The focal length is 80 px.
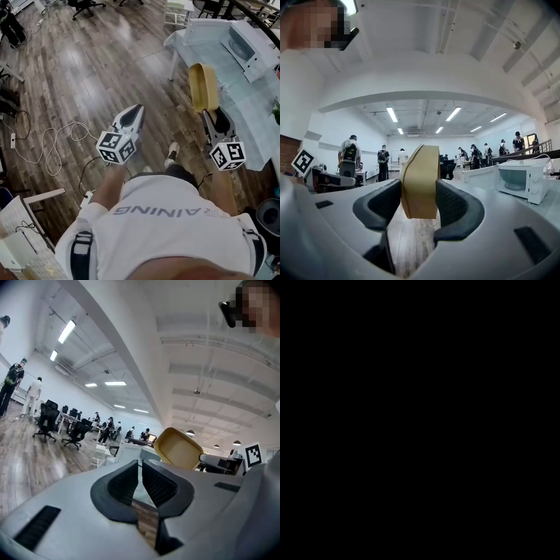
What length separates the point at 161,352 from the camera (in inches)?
70.77

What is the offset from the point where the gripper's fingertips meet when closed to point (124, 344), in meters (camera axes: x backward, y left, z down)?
(-0.784, 0.217, -1.092)

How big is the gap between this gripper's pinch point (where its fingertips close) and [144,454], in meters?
1.076

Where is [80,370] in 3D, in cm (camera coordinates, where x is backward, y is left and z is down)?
(-416.3, 381.7, -318.2)

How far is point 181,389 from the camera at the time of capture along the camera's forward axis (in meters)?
3.745

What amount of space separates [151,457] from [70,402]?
6277 mm

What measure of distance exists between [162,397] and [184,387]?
5.098 feet

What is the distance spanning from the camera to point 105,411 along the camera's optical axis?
21.323 feet

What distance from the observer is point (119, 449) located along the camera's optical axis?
0.781m

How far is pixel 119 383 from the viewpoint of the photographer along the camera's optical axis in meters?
3.240

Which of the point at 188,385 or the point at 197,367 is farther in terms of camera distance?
the point at 188,385

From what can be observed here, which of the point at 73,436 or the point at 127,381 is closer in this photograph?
the point at 73,436

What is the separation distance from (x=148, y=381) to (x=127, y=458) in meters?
1.570

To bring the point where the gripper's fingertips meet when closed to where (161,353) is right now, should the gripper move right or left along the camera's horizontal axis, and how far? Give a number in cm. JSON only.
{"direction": "right", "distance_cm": 55.3}

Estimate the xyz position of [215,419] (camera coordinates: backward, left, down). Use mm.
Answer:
(-4180, -4829, -9)

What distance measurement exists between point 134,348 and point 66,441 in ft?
10.719

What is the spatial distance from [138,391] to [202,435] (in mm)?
6268

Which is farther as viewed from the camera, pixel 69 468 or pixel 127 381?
pixel 127 381

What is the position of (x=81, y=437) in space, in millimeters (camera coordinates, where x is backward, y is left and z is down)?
(-2168, 1776, 541)

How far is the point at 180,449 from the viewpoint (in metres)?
0.242

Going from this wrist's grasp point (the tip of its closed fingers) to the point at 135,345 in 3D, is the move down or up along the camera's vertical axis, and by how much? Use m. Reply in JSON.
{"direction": "up", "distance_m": 1.236}

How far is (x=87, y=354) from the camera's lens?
271.6cm

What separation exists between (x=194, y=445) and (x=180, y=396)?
4552 millimetres

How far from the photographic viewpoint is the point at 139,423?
650.8cm

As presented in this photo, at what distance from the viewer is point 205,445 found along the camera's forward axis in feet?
18.006

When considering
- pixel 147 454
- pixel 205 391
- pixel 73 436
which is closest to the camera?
pixel 147 454

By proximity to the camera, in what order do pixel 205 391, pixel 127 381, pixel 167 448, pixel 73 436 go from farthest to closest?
pixel 127 381 > pixel 205 391 > pixel 73 436 > pixel 167 448
